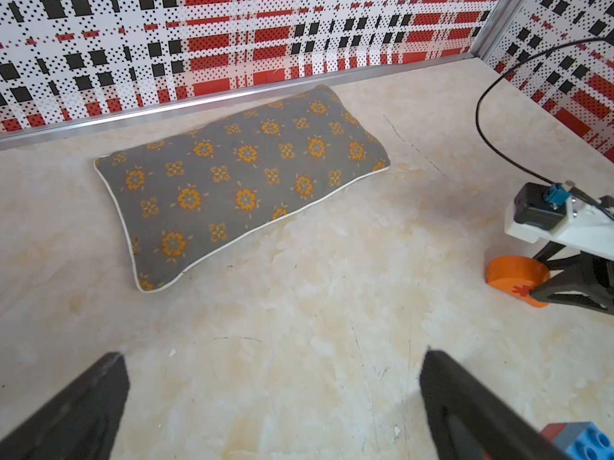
What direction, left or right, puts the gripper in line with the blue lego brick near 582,441?
[A] left
[B] right
Answer:
B
I need to know whether the pillow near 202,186 is less than 20 inches from the hand's fingertips.
[A] No
[B] Yes
Answer:
B
Determine the axial distance between the fingertips and the blue lego brick near 582,441.
[A] 2.2 inches
[B] 1.1 inches
[C] 4.5 inches
Answer:
A
up or down, tool frame, gripper line to the blue lego brick near 582,441, how far
[A] down: 6.1 inches
[B] up: 6.1 inches
Answer:
A
